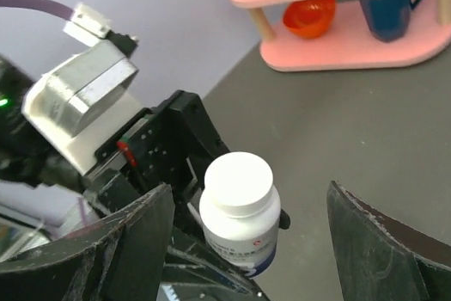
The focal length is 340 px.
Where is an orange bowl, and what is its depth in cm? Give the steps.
Location: (307, 17)
Edges: (283, 21), (333, 16)
Apparent span = √((333 − 283)² + (21 − 16)²) = 50 px
Physical span ≈ 10.4 cm
Depth = focal length × physical span / apparent span = 340 × 10.4 / 50 = 70.7 cm
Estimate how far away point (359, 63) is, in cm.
62.8
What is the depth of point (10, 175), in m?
0.240
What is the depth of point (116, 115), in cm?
21.0
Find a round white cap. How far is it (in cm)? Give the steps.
Location: (239, 176)
Edges: (204, 184), (272, 184)
Apparent span = 272 − 204 = 68 px
Physical span ≈ 3.8 cm
Depth = focal length × physical span / apparent span = 340 × 3.8 / 68 = 19.0 cm
